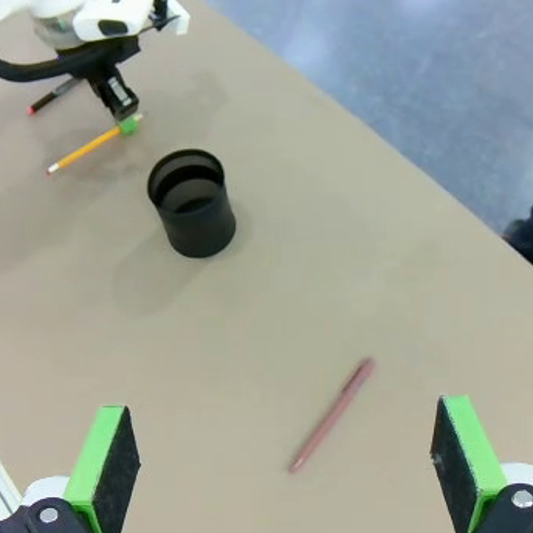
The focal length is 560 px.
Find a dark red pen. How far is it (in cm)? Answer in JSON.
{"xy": [333, 416], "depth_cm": 54.4}
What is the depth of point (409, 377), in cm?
56.2
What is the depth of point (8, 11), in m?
0.471
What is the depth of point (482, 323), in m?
0.582
